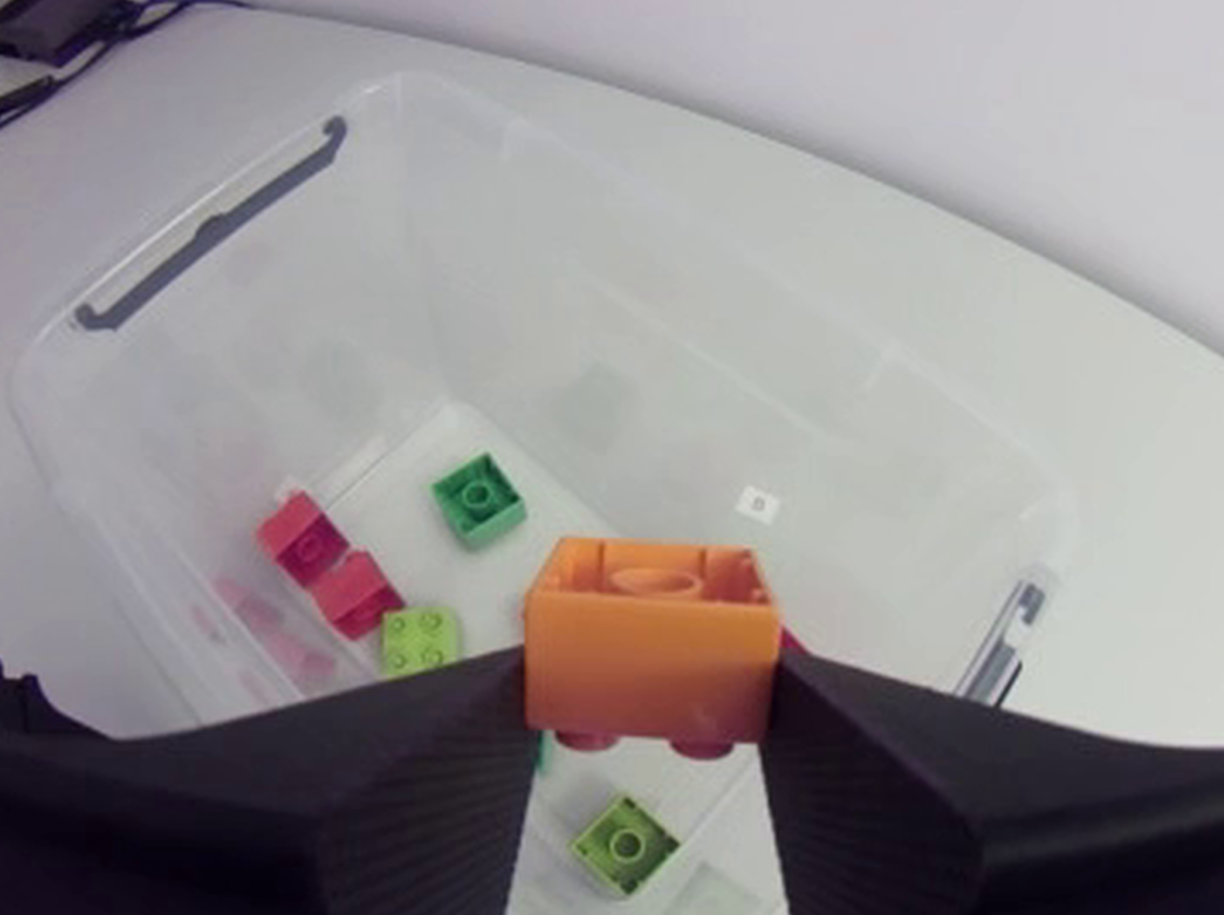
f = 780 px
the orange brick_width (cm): 3.0
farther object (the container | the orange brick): container
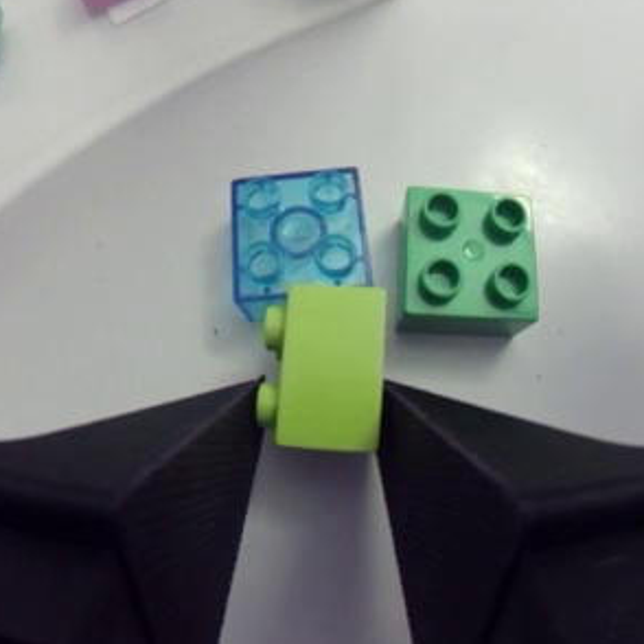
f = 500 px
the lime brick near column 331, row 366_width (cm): 2.1
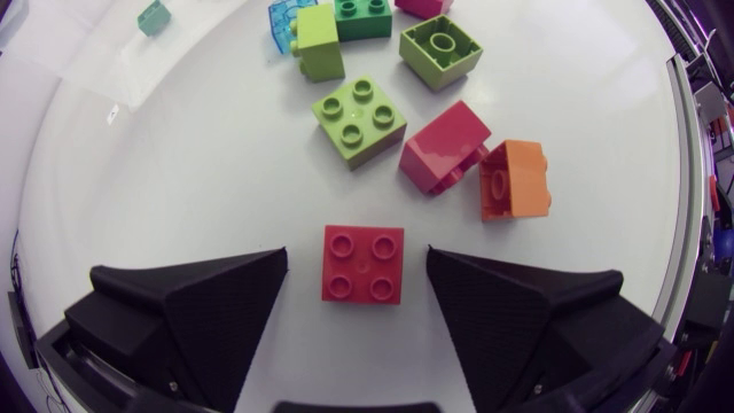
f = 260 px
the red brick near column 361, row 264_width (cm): 3.1
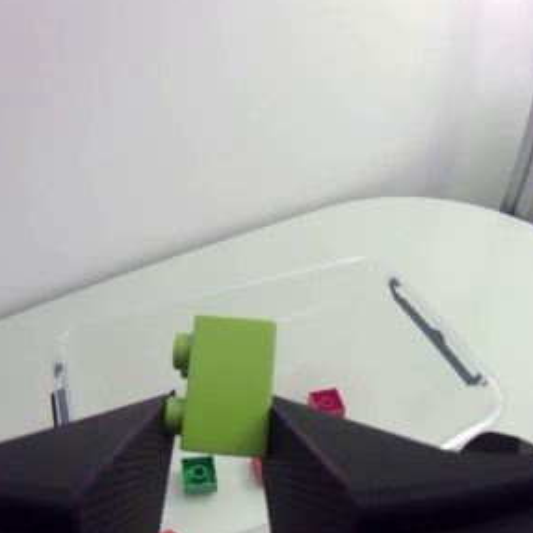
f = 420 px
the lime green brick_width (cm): 2.0
